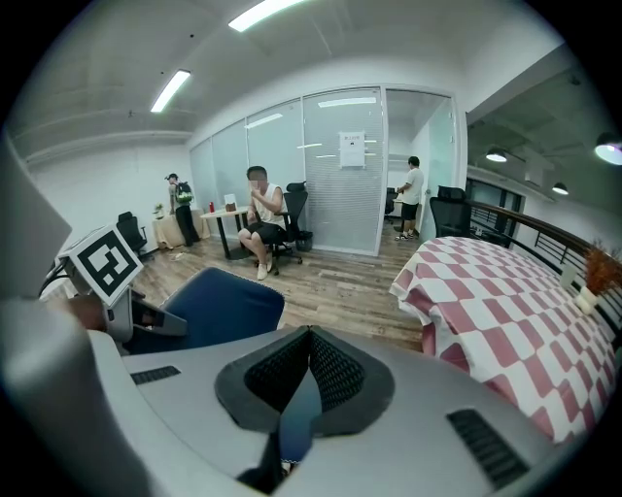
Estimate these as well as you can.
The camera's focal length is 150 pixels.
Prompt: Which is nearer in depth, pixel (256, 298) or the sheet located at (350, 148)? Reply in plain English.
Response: Pixel (256, 298) is closer.

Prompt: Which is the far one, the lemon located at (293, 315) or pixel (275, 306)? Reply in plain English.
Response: I can't find the lemon in this picture.

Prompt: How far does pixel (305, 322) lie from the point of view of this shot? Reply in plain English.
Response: That's 111.4 centimeters.

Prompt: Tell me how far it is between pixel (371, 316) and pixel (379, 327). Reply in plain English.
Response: Looks like 12.0 centimeters.

